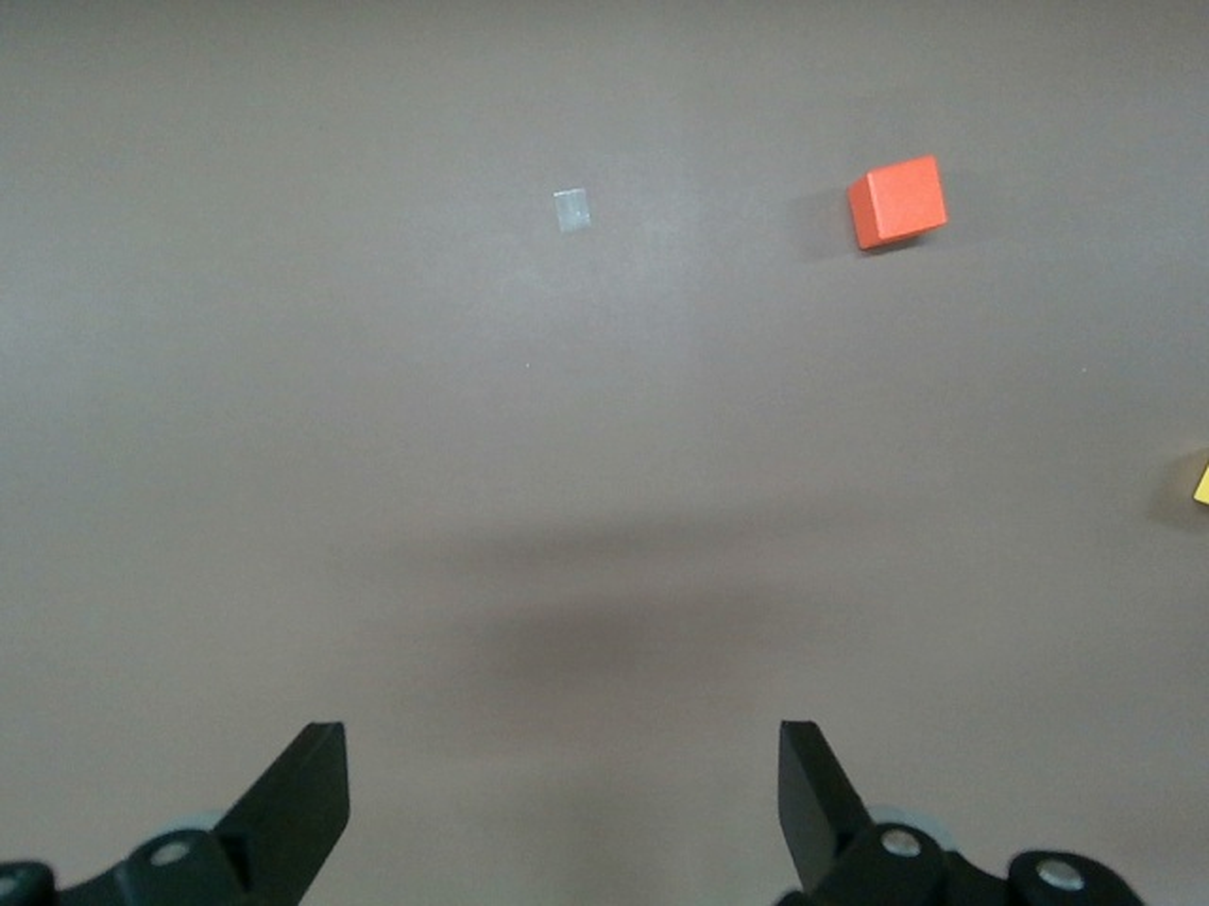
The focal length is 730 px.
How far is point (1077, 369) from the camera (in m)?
0.581
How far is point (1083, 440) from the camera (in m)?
0.589
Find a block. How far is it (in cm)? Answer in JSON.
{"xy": [896, 202], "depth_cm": 52.1}
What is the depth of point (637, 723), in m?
0.633
